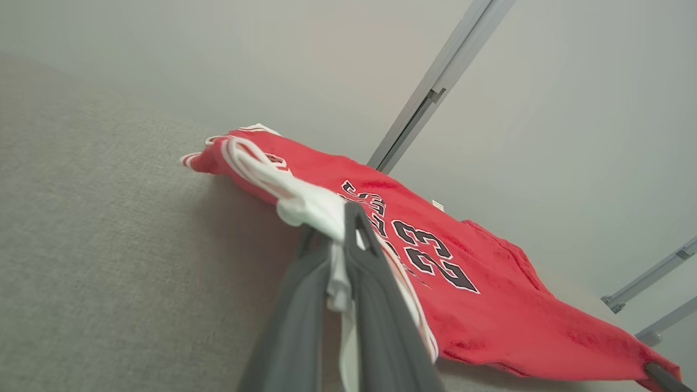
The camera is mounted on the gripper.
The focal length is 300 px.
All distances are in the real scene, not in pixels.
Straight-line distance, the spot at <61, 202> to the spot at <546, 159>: 88.4 cm.
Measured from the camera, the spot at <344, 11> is 52.0 cm away.
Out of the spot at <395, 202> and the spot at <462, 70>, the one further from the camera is the spot at <462, 70>.
